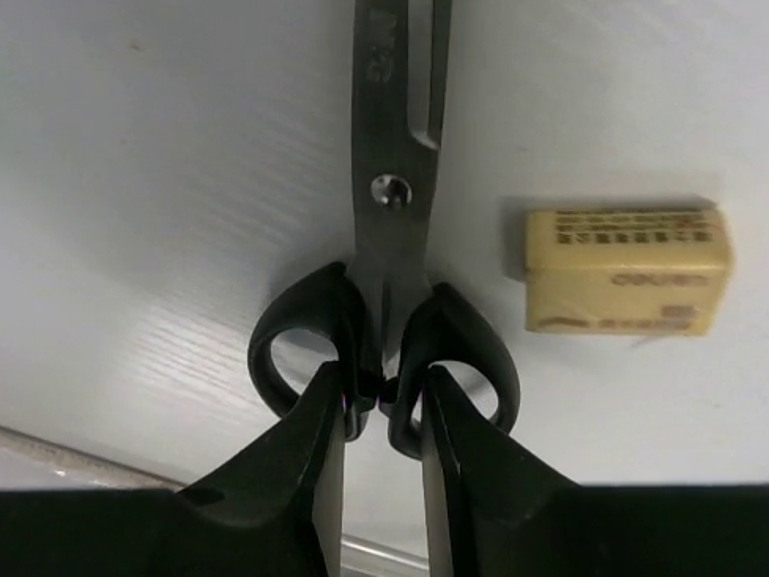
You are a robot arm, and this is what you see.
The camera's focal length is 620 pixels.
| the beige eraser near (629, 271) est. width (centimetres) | 3.3 |
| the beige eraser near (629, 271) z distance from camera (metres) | 0.101 |
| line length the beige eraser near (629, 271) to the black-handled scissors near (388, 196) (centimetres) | 4.1 |
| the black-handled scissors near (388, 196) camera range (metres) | 0.103 |
